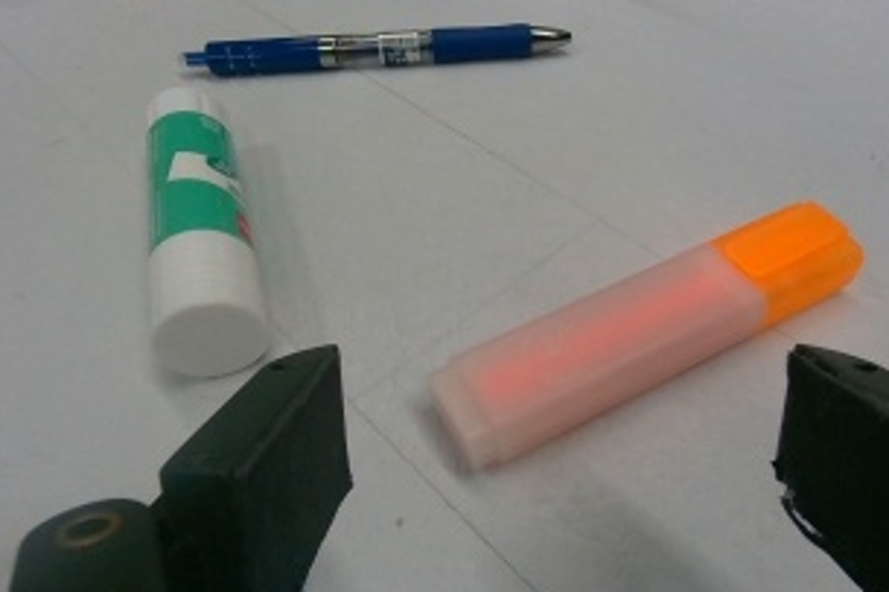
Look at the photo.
Q1. Give your best guess for how wide the orange highlighter is. Don't use digits.
A1. three centimetres

Q2. Does the blue pen or the orange highlighter sit farther from the camera?
A2. the blue pen

Q3. What distance is there between the glue stick @ [199, 231] and the orange highlighter @ [648, 333]? Don't use digits.
A3. eleven centimetres

